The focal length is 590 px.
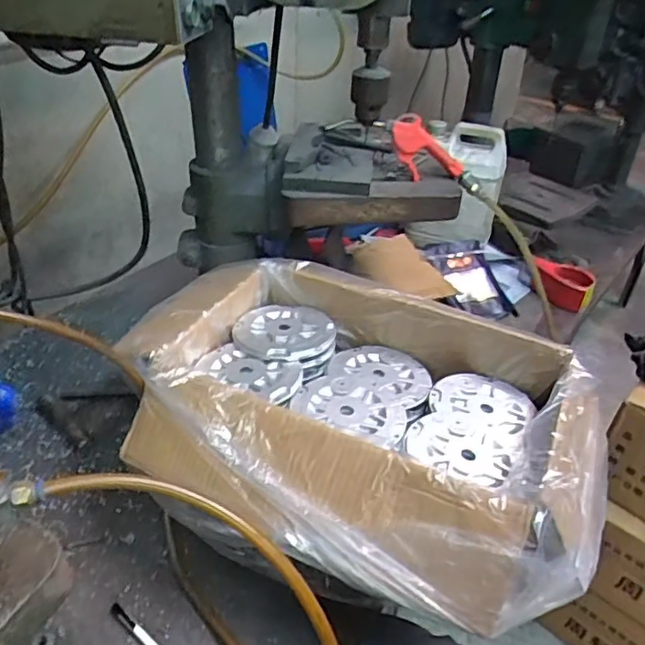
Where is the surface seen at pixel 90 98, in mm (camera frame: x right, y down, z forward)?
(-452, -438, 1161)

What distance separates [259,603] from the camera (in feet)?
2.204

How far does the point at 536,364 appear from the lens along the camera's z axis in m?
0.735

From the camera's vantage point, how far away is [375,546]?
0.558 metres

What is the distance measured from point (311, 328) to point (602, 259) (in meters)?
1.200

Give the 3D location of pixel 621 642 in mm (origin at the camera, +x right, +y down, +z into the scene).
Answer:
(582, 623, 1157)

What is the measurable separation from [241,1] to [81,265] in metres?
0.797

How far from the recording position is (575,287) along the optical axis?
1112 mm

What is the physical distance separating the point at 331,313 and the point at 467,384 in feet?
0.703

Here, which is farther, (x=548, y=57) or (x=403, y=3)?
(x=548, y=57)

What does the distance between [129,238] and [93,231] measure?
0.117 m

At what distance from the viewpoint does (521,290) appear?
1.179m

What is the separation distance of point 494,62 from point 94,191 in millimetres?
975

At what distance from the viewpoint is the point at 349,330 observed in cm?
84.1

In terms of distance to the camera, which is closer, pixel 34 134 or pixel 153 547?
pixel 153 547

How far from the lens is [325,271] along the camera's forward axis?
0.844m

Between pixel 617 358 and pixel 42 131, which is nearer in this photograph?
pixel 42 131

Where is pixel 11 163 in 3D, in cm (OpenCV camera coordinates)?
(-64.0, -32.6, 122.3)

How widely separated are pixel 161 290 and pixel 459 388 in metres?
0.655

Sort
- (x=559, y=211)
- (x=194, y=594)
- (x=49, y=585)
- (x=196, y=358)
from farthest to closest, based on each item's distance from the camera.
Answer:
(x=559, y=211) > (x=196, y=358) > (x=194, y=594) > (x=49, y=585)

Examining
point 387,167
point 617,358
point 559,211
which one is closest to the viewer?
point 387,167

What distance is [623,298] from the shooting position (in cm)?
216.4

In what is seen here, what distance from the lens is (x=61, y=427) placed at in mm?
880
